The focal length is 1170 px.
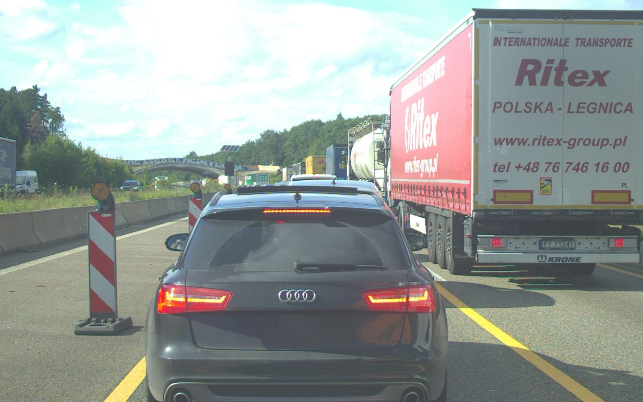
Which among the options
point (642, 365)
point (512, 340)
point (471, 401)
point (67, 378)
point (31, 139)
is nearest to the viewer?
point (471, 401)

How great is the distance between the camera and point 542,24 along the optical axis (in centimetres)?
1619

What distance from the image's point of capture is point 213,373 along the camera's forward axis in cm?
641

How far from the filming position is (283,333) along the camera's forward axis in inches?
255

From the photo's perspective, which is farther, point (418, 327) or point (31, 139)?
point (31, 139)

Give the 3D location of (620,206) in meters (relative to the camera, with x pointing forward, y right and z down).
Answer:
(16.29, 4.17, 0.08)

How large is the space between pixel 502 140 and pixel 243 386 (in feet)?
34.5

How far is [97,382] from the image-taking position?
892cm

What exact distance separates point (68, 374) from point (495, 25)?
29.7ft

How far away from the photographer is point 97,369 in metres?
9.52

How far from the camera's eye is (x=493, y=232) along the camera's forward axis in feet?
54.9

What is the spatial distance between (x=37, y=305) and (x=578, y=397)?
7.92m

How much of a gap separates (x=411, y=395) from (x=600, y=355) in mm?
4564

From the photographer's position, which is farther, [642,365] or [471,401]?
[642,365]

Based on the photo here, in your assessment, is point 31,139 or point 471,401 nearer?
point 471,401

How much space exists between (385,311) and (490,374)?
3.20m

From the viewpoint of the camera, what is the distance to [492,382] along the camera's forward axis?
9.03 m

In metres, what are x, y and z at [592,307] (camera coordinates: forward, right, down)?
(14.60, 3.40, 1.32)

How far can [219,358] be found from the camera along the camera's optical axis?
21.0 ft

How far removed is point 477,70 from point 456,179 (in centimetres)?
275

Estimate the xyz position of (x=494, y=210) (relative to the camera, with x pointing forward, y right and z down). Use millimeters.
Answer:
(16262, 2418, 125)

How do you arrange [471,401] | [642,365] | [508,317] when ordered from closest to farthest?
[471,401]
[642,365]
[508,317]

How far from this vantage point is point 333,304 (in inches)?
253
